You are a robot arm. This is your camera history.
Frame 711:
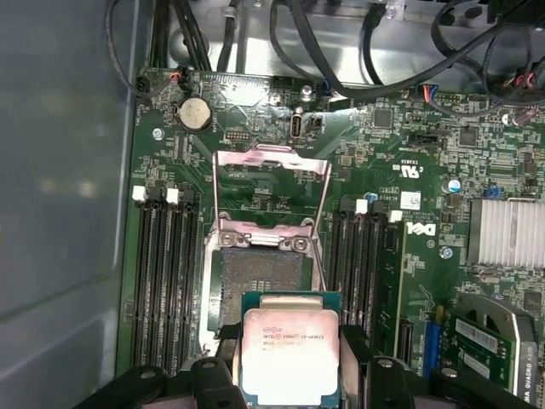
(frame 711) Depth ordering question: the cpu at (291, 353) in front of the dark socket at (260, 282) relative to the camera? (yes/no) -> Yes
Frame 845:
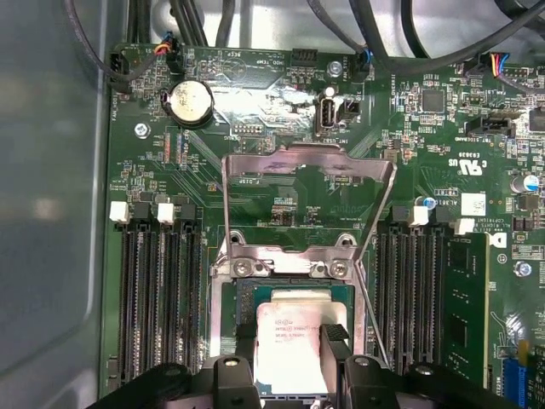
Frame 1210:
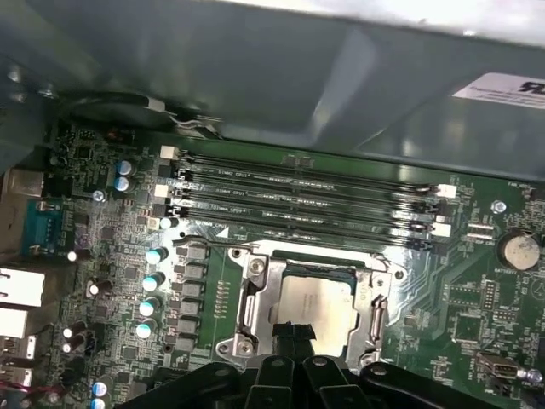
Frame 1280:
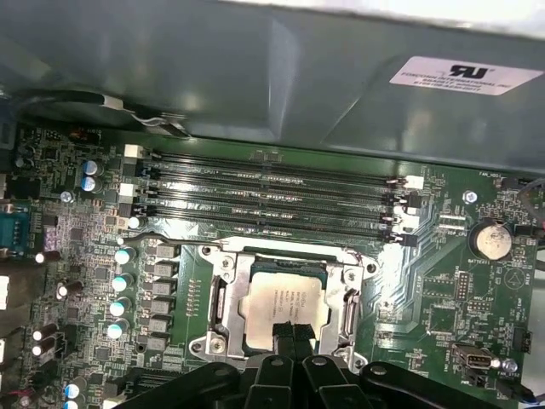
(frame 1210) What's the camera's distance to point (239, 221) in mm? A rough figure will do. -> About 195 mm
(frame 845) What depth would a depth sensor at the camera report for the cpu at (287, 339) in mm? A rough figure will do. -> About 159 mm
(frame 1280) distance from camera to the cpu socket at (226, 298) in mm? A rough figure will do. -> About 188 mm
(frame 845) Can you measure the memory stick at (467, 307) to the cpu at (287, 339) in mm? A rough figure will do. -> About 83 mm
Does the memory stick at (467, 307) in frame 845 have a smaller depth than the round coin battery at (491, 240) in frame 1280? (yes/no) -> Yes
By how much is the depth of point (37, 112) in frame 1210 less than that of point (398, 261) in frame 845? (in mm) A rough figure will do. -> 27 mm
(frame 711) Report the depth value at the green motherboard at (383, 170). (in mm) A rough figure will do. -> About 225 mm
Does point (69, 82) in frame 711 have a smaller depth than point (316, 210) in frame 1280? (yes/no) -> Yes
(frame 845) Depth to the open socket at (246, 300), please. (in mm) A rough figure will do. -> About 164 mm
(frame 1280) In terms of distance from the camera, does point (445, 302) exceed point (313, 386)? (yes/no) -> Yes
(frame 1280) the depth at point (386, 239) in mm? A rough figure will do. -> About 192 mm
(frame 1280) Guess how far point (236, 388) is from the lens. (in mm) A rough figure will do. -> About 103 mm
